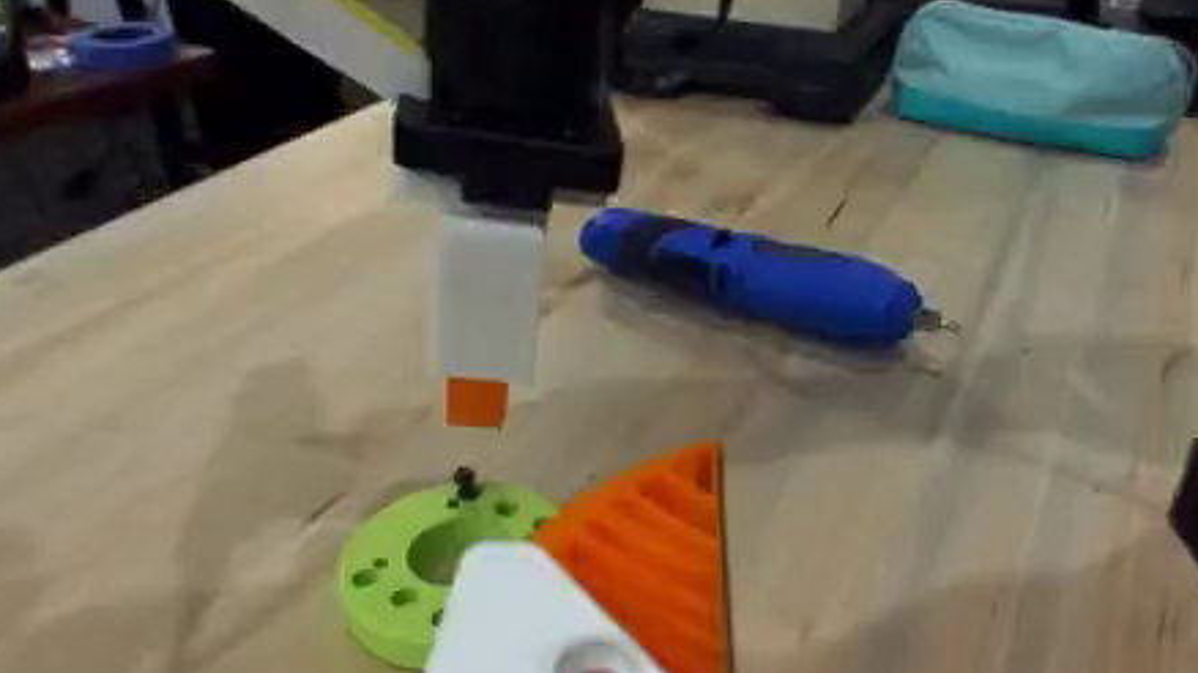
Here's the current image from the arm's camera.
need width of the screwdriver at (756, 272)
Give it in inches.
That'd be about 1.8 inches.

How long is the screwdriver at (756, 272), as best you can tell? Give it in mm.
My estimate is 216 millimeters.

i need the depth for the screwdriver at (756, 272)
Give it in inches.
Somewhere near 21.4 inches.

